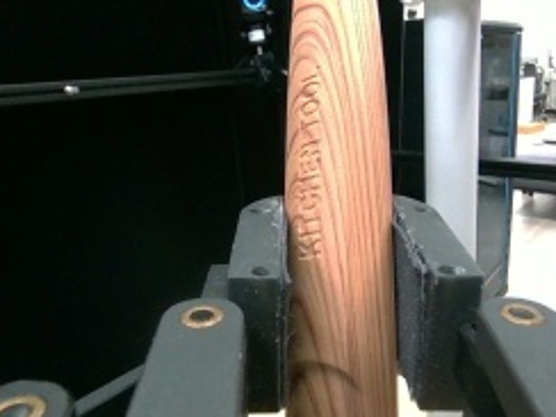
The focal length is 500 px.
What depth does the camera see pixel x=548, y=26 at? Answer in a sentence.
Answer: I'd say 418.4 cm.
Tell me the distance from the viewpoint to pixel x=304, y=178. Tell me briefly.
Answer: Maybe 9.7 cm.
How far does pixel x=35, y=110 lie from the point of view of this shot? Tell me briefly.
Answer: Looks like 104.0 cm.
In this picture, how far from the camera is pixel x=12, y=270? Answer in a sentence.
Answer: That's 106.4 cm.
